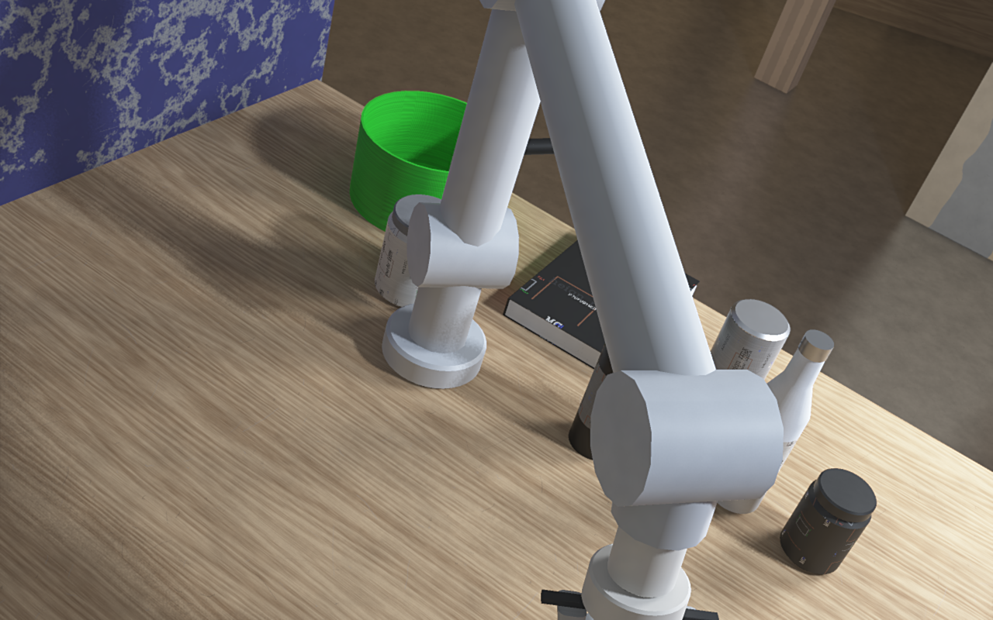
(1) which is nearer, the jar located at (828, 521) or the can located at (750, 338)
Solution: The jar
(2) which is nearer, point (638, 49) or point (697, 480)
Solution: Point (697, 480)
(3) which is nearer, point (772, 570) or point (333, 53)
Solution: Point (772, 570)
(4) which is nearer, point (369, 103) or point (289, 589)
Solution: Point (289, 589)
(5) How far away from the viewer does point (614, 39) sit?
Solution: 12.3 feet
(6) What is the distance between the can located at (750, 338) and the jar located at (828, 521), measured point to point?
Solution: 0.8 feet
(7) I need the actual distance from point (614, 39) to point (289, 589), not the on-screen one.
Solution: 10.0 feet
